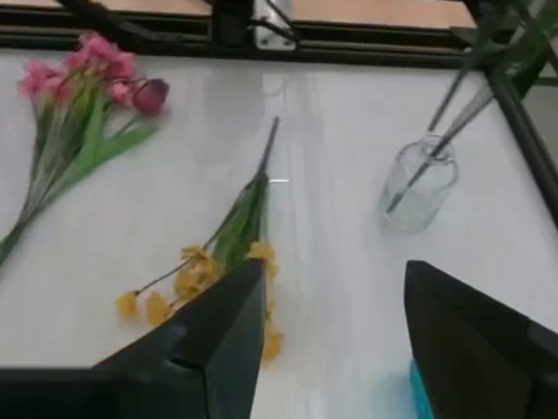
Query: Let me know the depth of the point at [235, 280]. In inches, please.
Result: 3.5 in
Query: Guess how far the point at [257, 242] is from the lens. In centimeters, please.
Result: 43.4 cm
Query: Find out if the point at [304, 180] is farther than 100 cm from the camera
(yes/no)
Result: No
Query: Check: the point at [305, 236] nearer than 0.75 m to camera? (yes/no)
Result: Yes
